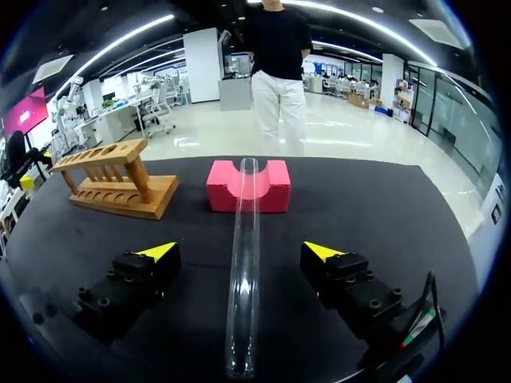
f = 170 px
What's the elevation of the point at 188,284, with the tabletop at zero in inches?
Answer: 0.0 inches
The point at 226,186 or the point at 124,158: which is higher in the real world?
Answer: the point at 124,158
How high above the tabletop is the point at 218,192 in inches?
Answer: 1.1 inches
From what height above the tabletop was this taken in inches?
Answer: 5.3 inches
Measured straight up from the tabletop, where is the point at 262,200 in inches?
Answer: 0.7 inches
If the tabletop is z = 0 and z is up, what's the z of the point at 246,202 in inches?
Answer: 0.7 inches
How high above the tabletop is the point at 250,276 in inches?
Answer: 0.0 inches
